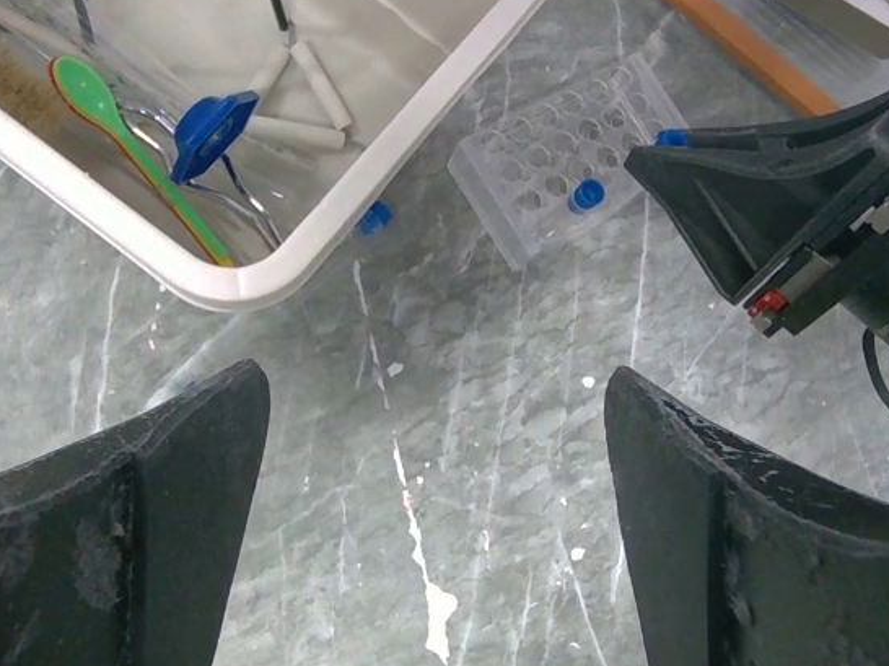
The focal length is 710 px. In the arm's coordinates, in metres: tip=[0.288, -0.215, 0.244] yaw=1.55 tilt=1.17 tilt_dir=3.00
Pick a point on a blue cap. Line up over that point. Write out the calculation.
Blue cap: at (214, 122)
Where the gripper would land: (334, 442)
Error right in the picture: about -0.069 m
Error up in the picture: about 0.137 m
Picture right, in the arm's axes = (cos(yaw), sin(yaw)) = (cos(1.55), sin(1.55)) = (0.021, 1.000)
Picture up, in the arm's axes = (-sin(yaw), cos(yaw)) = (-1.000, 0.021)
Move = error right * picture right + error up * picture up = -0.069 * (0.021, 1.000) + 0.137 * (-1.000, 0.021) = (-0.138, -0.066) m
New position = tip + move = (0.288, -0.215) + (-0.138, -0.066) = (0.150, -0.281) m
Distance to move = sqrt((-0.138)^2 + (-0.066)^2) = 0.153 m
Lined up to begin with (within 0.02 m)? 0.153 >= 0.02, so no
